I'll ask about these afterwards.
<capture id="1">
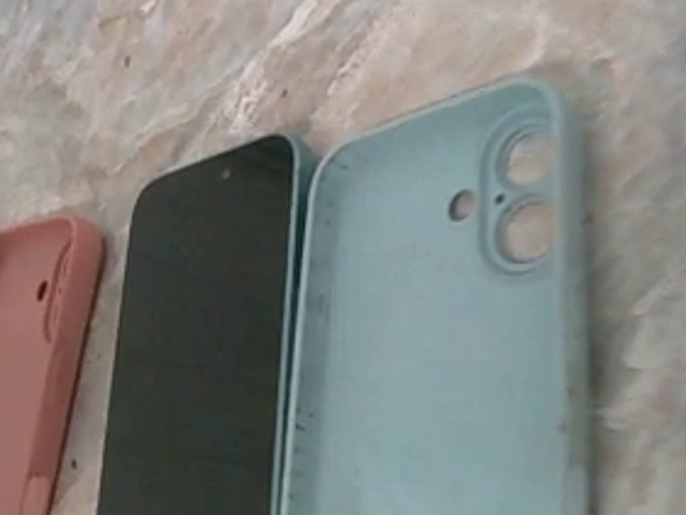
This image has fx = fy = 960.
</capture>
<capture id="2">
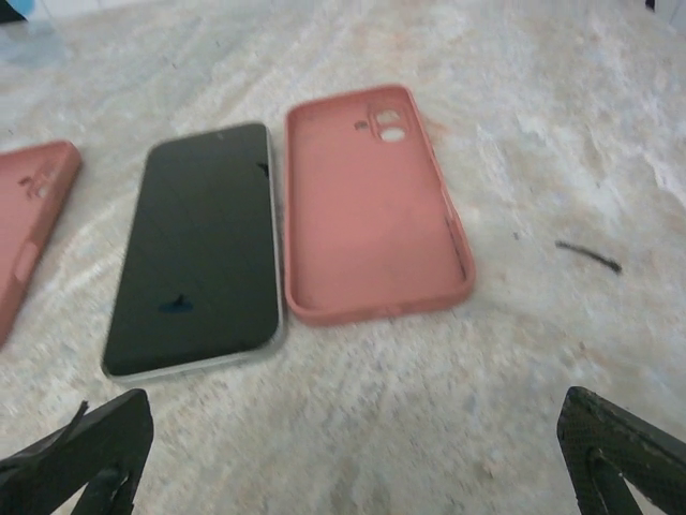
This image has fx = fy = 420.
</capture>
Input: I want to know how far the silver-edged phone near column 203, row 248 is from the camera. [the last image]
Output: 7.3in
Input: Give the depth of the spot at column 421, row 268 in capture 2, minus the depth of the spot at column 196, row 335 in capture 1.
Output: -3.4in
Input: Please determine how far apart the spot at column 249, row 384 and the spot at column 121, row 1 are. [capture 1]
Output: 7.7in
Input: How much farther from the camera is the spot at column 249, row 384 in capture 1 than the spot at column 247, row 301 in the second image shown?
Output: 3.0in
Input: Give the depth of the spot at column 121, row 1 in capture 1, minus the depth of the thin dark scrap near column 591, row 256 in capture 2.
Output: 8.0in
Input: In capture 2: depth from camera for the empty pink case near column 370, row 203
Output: 8.0in
